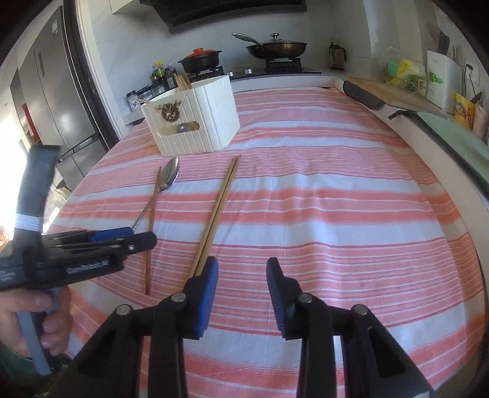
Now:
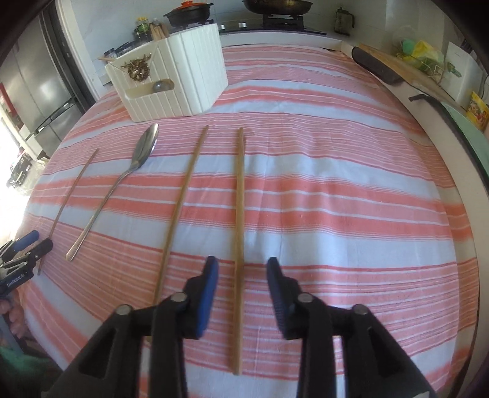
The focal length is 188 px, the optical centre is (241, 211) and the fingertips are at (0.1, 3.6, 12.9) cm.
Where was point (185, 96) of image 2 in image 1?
[208, 136]
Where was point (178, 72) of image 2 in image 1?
[203, 116]
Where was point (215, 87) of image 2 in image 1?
[231, 129]
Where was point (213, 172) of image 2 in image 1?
[231, 190]
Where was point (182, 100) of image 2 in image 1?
[205, 139]
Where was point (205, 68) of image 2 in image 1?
[222, 113]
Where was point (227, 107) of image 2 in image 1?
[241, 145]
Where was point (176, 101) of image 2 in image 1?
[201, 139]
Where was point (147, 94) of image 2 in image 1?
[176, 133]
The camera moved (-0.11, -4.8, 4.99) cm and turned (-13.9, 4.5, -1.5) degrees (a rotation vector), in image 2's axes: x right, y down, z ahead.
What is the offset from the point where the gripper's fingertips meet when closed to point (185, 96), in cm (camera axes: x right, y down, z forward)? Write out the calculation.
Same point in image 1: (208, 136)
Lens distortion: too large to triangulate
Depth by eye ≈ 20.8 cm
Right of the camera ≈ -7.4 cm
Down from the camera ≈ -15.3 cm
Offset = (right, down, depth) - fingertips = (-7.4, -15.3, 20.8) - (0.1, 3.6, 12.9) = (-7.5, -18.9, 7.9) cm
Would closing now pinch that exact spot? no
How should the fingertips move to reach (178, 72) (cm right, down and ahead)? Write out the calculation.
Same point in image 1: (203, 116)
Lens distortion: too large to triangulate
Depth by eye ≈ 17.4 cm
Right of the camera ≈ -7.7 cm
Down from the camera ≈ -17.1 cm
Offset = (right, down, depth) - fingertips = (-7.7, -17.1, 17.4) - (0.1, 3.6, 12.9) = (-7.8, -20.7, 4.5) cm
Would closing now pinch that exact spot? no
